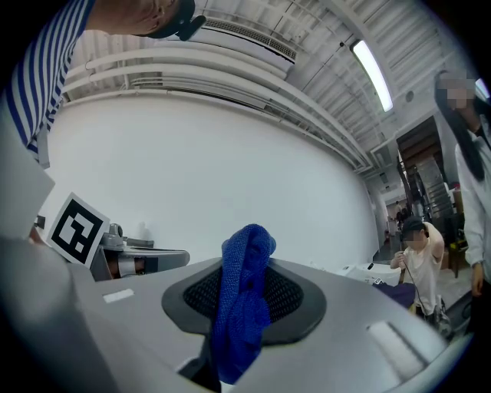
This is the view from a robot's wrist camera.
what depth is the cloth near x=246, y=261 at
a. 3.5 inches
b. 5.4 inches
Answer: a
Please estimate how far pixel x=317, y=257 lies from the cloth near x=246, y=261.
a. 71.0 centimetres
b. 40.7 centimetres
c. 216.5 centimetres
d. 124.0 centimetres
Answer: d
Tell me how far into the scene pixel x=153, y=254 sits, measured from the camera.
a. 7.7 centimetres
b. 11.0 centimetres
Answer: b
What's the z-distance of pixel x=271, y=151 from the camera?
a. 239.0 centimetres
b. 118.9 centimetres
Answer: b
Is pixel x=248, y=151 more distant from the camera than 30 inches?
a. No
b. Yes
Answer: b
